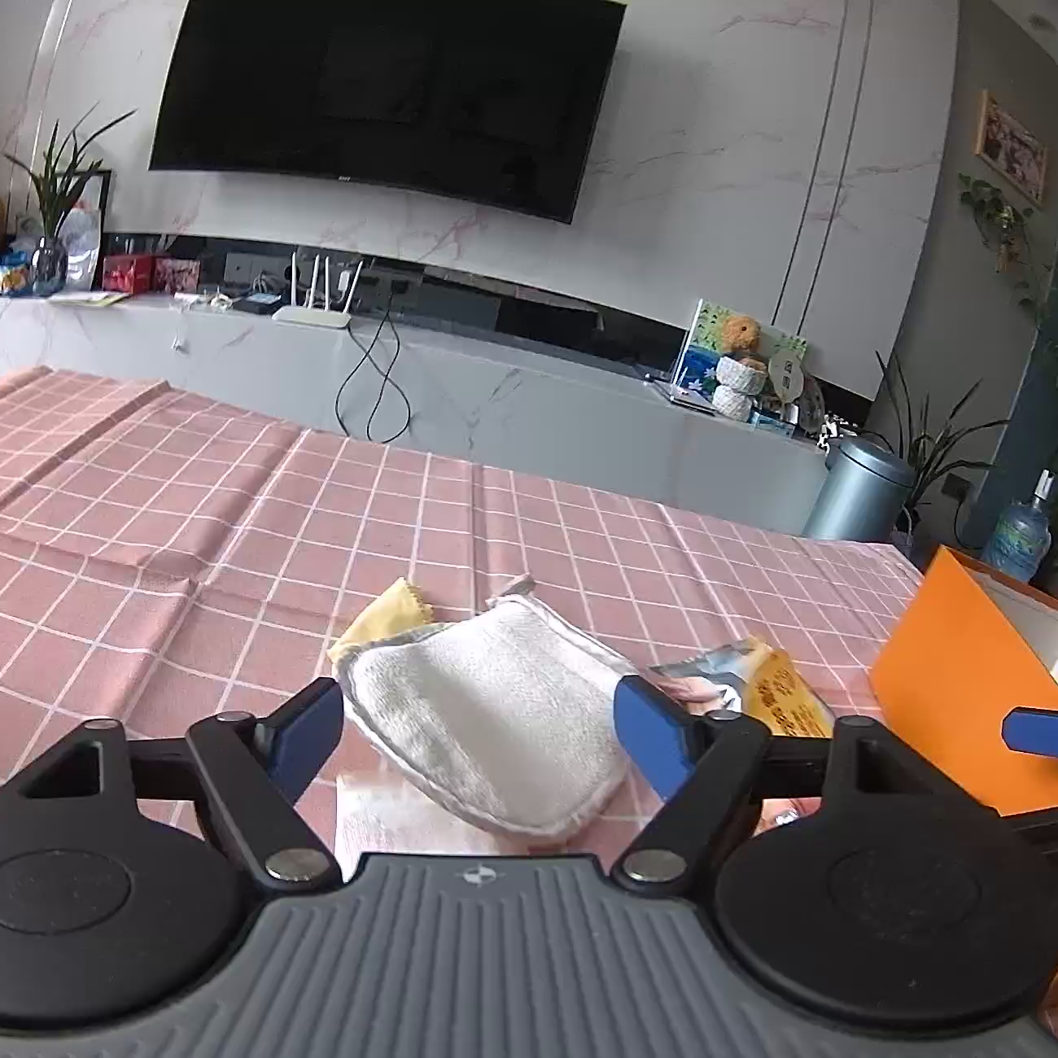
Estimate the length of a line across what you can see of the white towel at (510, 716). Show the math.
Actual size ≈ 12.9 cm
Endpoints: (393, 637), (615, 788)
Apparent size = sqrt((615 - 393)^2 + (788 - 637)^2) = 268 px
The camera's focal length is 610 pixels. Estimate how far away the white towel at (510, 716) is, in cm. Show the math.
Distance from the camera = focal length * actual size / apparent size = 610 * 12.9 / 268 = 29.4 cm
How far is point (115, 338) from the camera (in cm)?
138.1
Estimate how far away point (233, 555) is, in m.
0.357
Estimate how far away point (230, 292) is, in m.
1.527
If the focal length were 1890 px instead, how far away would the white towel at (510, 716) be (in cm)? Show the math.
Distance from the camera = focal length * actual size / apparent size = 1890 * 12.9 / 268 = 91.0 cm
